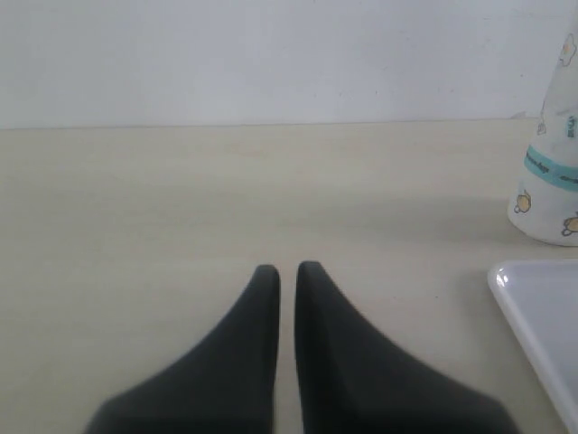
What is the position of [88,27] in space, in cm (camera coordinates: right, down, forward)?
(-26.3, -22.4, 59.5)

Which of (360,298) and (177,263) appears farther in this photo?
(177,263)

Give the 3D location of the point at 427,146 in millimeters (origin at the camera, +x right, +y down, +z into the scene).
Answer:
(191, -69, 608)

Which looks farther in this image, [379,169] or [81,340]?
[379,169]

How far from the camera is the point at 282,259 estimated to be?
413 mm

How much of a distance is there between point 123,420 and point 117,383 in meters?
0.295

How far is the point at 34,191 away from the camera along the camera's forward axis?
52.8cm

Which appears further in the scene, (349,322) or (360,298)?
(360,298)

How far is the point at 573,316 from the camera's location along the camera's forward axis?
344mm

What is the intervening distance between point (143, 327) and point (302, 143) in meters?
0.354

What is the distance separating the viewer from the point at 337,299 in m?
0.095

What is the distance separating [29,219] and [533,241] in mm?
511

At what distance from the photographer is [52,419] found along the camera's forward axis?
0.943ft

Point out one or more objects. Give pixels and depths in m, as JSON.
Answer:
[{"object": "roll", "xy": [550, 182], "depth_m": 0.402}]

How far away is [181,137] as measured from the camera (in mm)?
648

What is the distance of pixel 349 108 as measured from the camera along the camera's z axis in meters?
0.667

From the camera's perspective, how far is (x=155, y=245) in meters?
0.436

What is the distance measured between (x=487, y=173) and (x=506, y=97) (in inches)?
7.26
